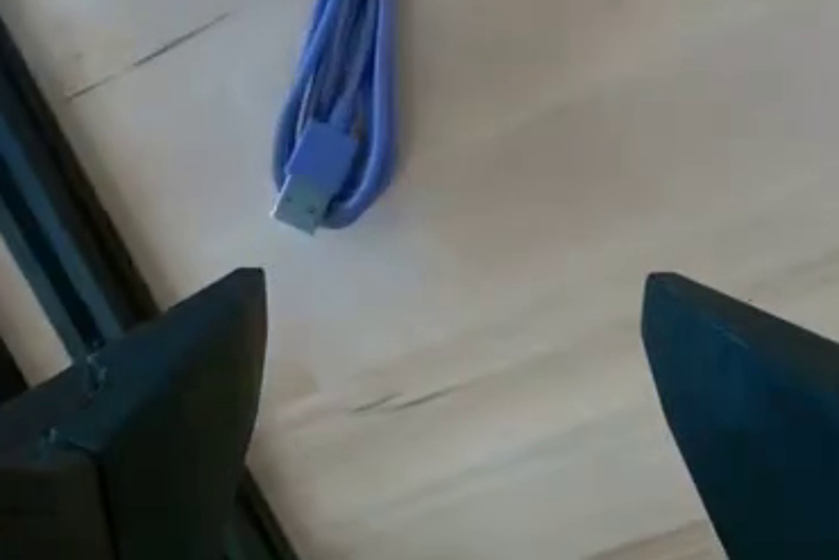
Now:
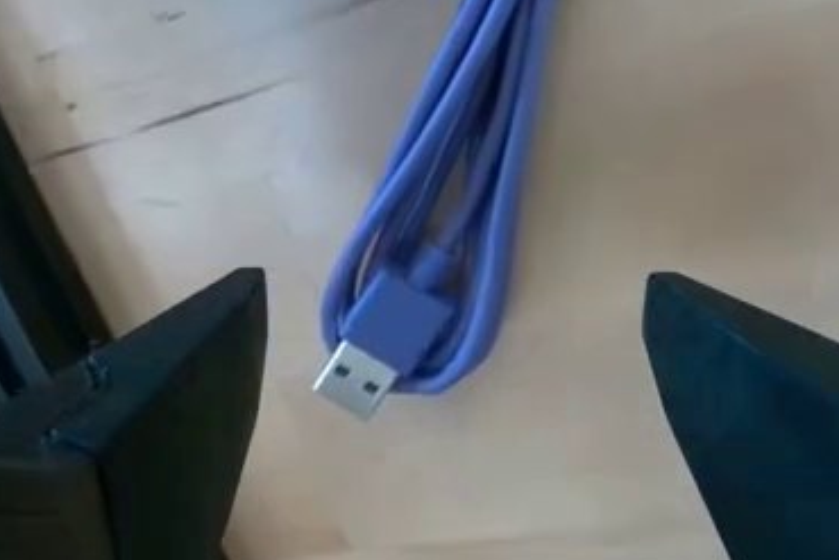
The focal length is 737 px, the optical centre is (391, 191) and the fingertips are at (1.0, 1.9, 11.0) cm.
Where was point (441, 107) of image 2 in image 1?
[329, 5]
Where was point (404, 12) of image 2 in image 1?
out of view
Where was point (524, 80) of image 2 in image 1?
out of view
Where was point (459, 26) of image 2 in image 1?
out of view
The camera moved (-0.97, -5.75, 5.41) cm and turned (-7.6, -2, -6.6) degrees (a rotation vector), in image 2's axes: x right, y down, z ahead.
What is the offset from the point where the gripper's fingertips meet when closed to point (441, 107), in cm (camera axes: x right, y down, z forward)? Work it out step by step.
In image 1: (329, 5)
Lens distortion: small
Without the rotation = (329, 5) rotated by (7.6, 2, 6.6) degrees = (381, -107)
Parallax in y = -107 − 107 = -214 px
Pixels from centre = -107 − 191 = -298 px
Depth = (focal length × move down − pixels from centre × move ahead) / parallax = (737 × (-5.75) − (-298) × 5.41) / (-214) = (-4237.75 − (-1612.18)) / (-214) = -2625.57 / (-214) = 12.3 cm
Right of the camera = (x − centre x) × depth / focal length = (441 − 391) × 12.3 / 737 = 0.8 cm
Down from the camera = (y − centre y) × depth / focal length = (107 − 191) × 12.3 / 737 = -1.4 cm
From the fingertips = (right, down, depth) − fingertips = (0.8, -1.4, 12.3) − (1.0, 1.9, 11.0) = (-0.2, -3.3, 1.3) cm
Would the fingertips close on that exact spot? no
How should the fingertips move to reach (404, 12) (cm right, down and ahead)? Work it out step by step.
In image 1: out of view, so can't triangulate
Estimated depth ≈ 12.7 cm
Right of the camera = (x − centre x) × depth / focal length = (404 − 391) × 12.7 / 737 = 0.2 cm
Down from the camera = (y − centre y) × depth / focal length = (12 − 191) × 12.7 / 737 = -3.1 cm
From the fingertips = (right, down, depth) − fingertips = (0.2, -3.1, 12.7) − (1.0, 1.9, 11.0) = (-0.8, -5.0, 1.7) cm
Would the fingertips close on that exact spot? no
